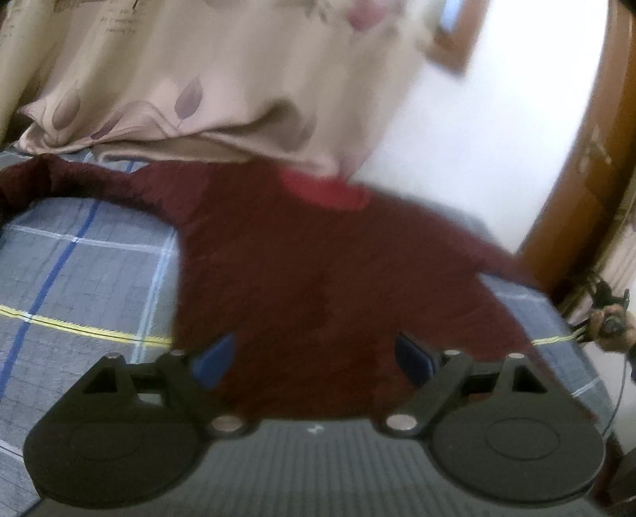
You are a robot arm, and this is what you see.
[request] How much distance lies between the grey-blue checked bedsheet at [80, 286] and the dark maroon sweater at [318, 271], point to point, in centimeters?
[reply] roughly 22.0 cm
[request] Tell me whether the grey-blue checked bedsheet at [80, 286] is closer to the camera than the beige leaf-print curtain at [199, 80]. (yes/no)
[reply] yes
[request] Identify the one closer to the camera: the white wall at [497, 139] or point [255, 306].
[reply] point [255, 306]
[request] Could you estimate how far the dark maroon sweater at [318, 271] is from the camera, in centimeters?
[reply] roughly 28.9 cm
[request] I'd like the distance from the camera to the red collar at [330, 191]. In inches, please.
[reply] roughly 18.4 in
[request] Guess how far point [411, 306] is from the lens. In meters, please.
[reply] roughly 0.295 m
